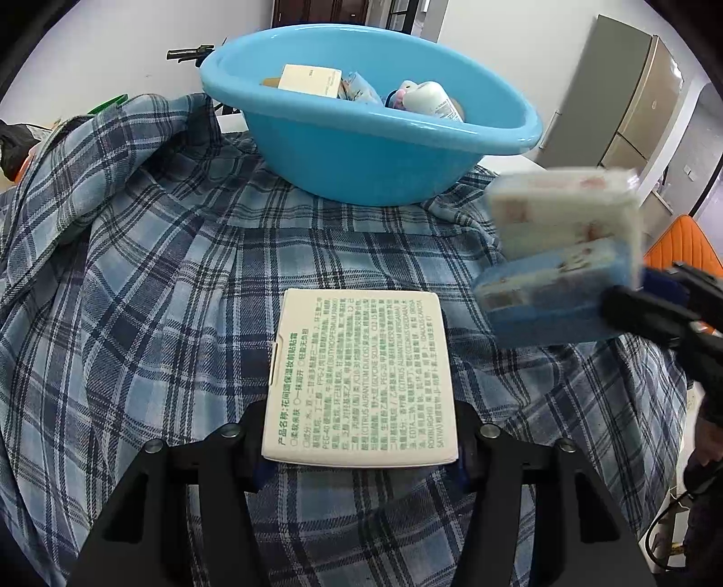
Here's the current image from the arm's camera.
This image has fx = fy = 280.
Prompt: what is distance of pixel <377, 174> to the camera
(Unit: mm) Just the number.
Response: 176

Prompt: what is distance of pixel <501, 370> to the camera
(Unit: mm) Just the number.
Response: 157

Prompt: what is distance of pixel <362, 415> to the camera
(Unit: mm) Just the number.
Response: 72

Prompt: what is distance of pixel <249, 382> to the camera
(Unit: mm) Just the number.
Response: 134

